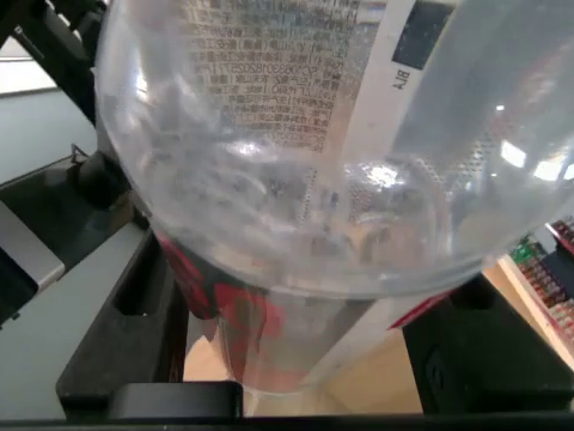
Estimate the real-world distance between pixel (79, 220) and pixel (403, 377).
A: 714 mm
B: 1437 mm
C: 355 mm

A

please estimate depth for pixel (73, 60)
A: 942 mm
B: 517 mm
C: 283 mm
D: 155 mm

B

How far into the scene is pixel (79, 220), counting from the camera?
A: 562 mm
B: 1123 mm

A

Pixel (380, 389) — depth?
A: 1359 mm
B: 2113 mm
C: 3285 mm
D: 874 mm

D

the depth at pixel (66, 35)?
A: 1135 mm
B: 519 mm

B

